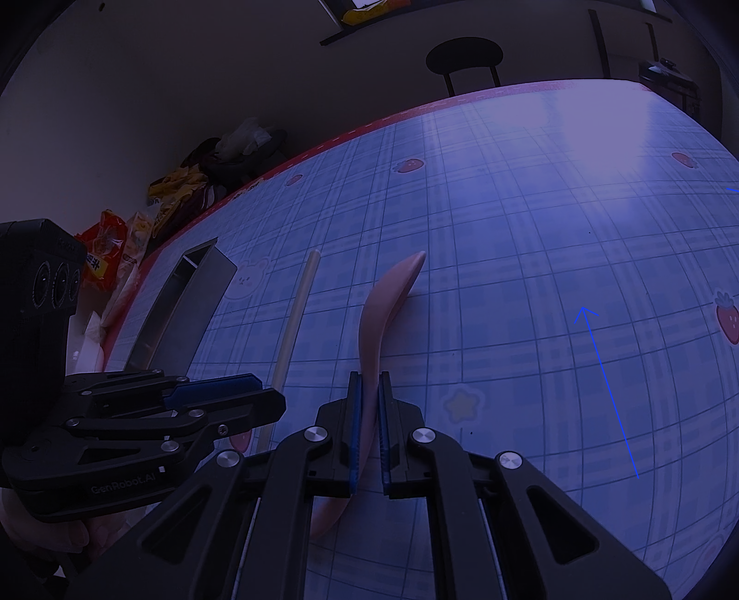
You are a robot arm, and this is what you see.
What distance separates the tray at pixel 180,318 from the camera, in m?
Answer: Approximately 0.22 meters.
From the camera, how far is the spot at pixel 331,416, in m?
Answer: Roughly 0.09 meters from the viewpoint.
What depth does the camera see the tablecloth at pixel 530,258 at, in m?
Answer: Looks like 0.13 meters.
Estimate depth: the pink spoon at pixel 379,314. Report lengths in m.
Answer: Estimated at 0.12 meters.
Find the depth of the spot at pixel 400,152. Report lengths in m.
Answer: It's about 0.26 meters away.
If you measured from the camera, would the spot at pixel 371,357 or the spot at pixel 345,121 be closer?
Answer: The spot at pixel 371,357, I think.
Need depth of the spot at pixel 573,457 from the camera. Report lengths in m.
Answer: Around 0.08 meters.
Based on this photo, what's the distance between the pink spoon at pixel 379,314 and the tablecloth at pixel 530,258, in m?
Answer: Best guess: 0.09 meters.
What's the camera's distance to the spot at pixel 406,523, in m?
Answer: It's roughly 0.09 meters from the lens.
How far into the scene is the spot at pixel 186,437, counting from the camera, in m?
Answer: Around 0.08 meters.
